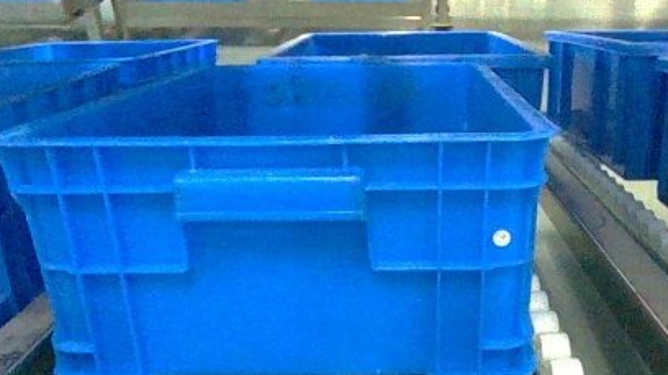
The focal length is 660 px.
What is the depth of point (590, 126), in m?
1.003
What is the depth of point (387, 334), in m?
0.408
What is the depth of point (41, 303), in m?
0.495
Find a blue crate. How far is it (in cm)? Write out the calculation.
Location: (269, 228)
Opposite edges: (32, 225), (535, 221)
Size in pixels = √((535 − 32)² + (225 − 221)²) = 503 px
Physical size ≈ 29.4 cm
Distance from the camera = focal length × physical size / size in pixels = 660 × 29.4 / 503 = 38.6 cm
